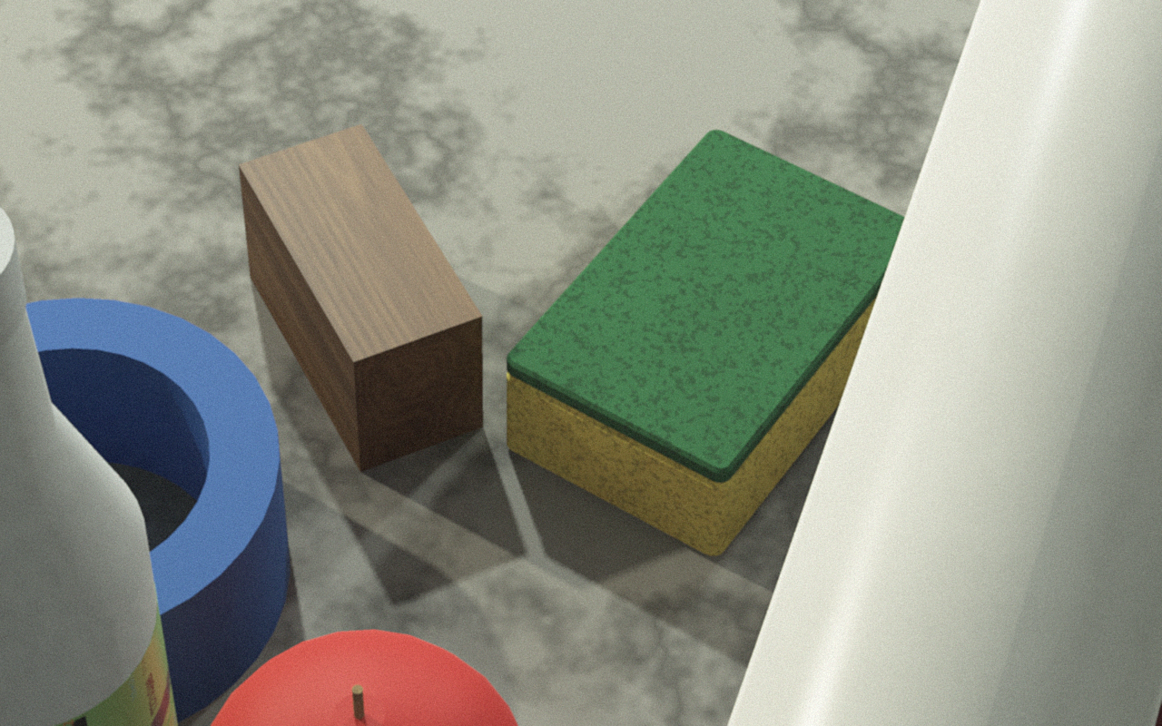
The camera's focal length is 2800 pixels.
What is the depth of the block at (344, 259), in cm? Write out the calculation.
Real size: about 9.3 cm
Edges: (283, 150), (446, 439)
Size in pixels = sqrt((446 - 283)^2 + (439 - 150)^2) = 332 px
Depth = focal length * real size / size in pixels = 2800 * 9.3 / 332 = 78.4 cm
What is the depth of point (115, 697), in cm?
58.7
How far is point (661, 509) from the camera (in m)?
0.750
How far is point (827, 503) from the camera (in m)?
0.442
